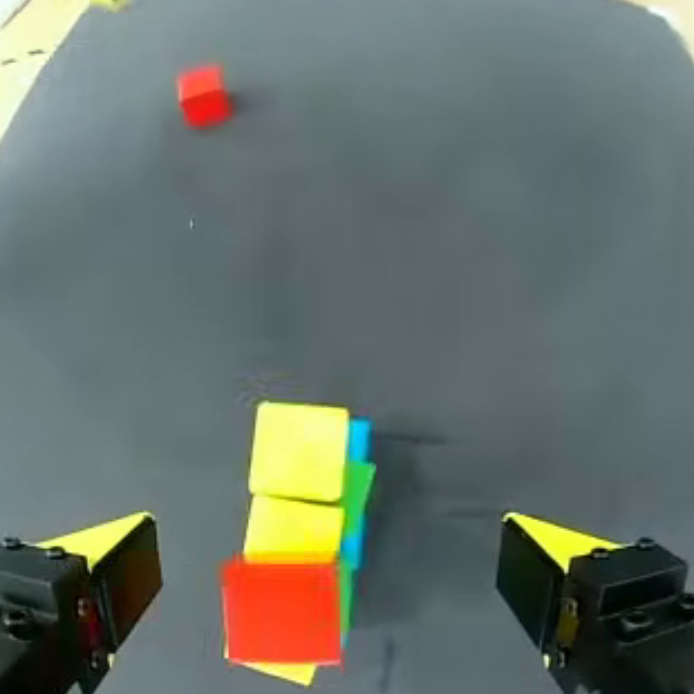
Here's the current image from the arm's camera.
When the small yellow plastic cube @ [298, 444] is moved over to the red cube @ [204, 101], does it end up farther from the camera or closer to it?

farther

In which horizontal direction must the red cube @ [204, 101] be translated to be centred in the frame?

right

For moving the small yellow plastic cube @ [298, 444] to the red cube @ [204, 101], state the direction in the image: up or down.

up

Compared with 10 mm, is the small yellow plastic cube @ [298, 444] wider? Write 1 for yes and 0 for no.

1

